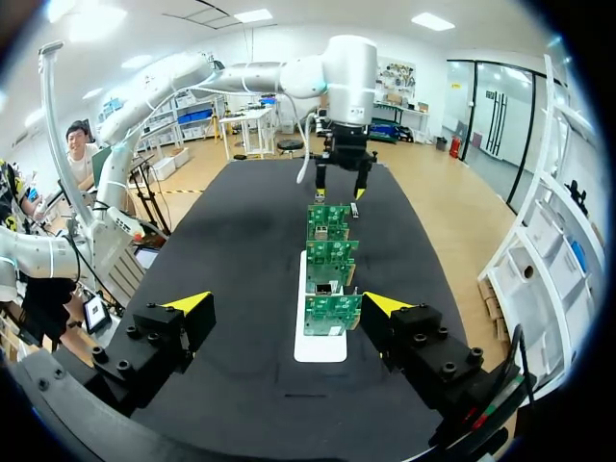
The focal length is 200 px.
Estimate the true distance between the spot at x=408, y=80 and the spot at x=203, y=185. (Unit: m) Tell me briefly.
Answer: Close to 4.23 m.
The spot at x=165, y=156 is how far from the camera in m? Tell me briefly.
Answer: It's 2.90 m away.
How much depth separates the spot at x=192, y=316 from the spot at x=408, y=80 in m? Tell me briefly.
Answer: About 2.78 m further away.
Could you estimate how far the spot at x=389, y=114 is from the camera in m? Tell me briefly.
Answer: The spot at x=389, y=114 sits about 3.32 m away.
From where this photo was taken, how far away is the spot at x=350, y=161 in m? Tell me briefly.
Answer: Close to 0.39 m.
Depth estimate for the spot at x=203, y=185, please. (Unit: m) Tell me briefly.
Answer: 2.24 m or so.
